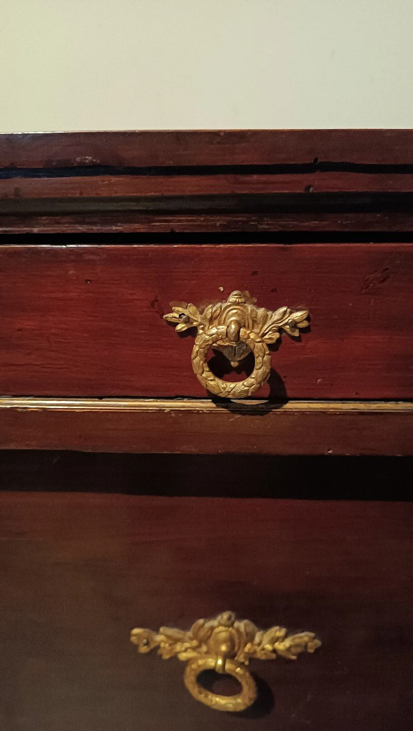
- Estimate the actual length of the foliate bronze ornament seen at (224, 653). [m] Tell me briefly.
- close to 0.118 meters
- Tell me the distance from the camera to the foliate bronze ornament seen at (224, 653). [m] Tell me briefly.
- I'd say 0.345 meters.
